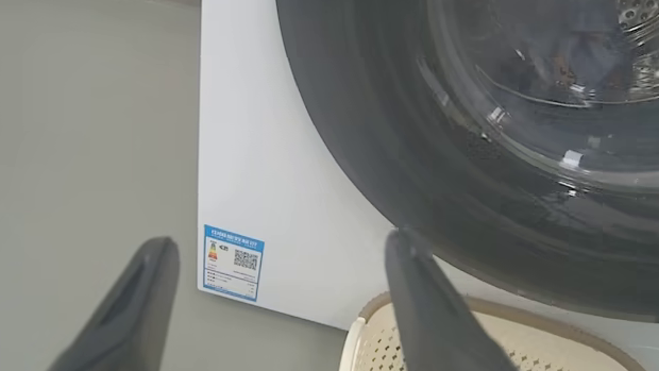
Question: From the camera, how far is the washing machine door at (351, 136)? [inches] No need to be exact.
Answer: approx. 15 in

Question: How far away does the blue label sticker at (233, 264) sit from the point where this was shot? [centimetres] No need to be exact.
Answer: approx. 56 cm

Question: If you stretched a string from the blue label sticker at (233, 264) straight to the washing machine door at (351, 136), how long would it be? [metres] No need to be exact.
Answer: approx. 0.25 m

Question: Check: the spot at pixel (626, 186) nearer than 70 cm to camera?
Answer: yes

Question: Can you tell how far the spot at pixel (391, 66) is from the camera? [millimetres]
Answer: approx. 349 mm

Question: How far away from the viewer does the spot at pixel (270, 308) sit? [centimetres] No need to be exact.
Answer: approx. 59 cm

